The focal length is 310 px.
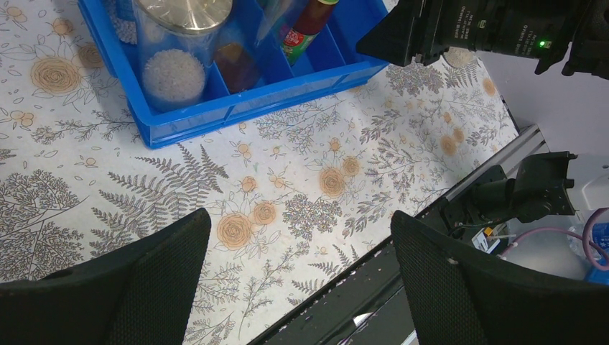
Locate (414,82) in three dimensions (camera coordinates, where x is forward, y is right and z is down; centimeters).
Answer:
(54.7, 19.3, -16.6)

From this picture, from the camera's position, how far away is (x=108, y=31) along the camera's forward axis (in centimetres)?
25.6

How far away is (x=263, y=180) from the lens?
379 mm

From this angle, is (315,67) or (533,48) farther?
(315,67)

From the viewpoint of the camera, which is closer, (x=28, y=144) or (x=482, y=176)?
(x=28, y=144)

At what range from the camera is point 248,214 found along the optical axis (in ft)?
1.185

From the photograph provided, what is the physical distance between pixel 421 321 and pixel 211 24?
22.2cm

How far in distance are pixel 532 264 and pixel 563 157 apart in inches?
9.95

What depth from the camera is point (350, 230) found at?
41.8 cm

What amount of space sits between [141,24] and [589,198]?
0.528 m

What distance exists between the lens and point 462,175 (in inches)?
21.58

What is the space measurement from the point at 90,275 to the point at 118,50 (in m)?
0.250

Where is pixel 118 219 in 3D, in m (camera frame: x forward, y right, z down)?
(0.302, -0.185, 0.043)

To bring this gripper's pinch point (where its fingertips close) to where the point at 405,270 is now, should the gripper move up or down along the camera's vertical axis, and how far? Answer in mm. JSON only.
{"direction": "down", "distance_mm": 21}

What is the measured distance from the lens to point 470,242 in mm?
514

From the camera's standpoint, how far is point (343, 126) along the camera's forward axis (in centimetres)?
45.3

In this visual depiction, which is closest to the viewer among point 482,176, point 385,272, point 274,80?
point 274,80

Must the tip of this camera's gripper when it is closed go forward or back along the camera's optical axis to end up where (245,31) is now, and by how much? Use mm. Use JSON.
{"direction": "forward", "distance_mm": 146}

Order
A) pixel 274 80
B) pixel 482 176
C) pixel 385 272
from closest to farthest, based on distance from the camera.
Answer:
pixel 274 80 → pixel 385 272 → pixel 482 176

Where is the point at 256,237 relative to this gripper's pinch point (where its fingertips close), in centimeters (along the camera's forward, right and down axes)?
(21.0, -5.6, 5.3)

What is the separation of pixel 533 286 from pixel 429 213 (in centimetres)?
45.5

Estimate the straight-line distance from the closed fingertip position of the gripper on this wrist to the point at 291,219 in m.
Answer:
0.238

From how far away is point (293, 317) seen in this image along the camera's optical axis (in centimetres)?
35.9

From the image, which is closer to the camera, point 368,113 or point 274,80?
point 274,80

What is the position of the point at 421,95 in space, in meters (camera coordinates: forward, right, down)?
(0.545, 0.204, -0.143)

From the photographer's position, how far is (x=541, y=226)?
2.005ft

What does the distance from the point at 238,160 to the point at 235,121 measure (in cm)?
4.7
